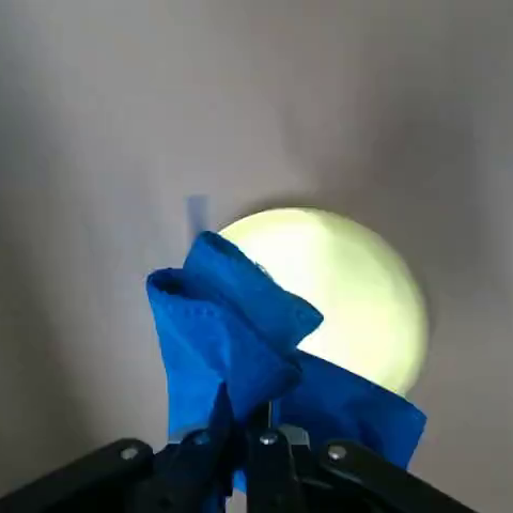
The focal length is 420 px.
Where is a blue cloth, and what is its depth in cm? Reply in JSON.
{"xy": [231, 328], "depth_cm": 13.1}
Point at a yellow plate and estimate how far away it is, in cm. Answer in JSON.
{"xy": [319, 253], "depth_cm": 30.5}
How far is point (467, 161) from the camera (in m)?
0.272
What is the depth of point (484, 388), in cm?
31.2
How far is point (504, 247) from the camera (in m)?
0.282
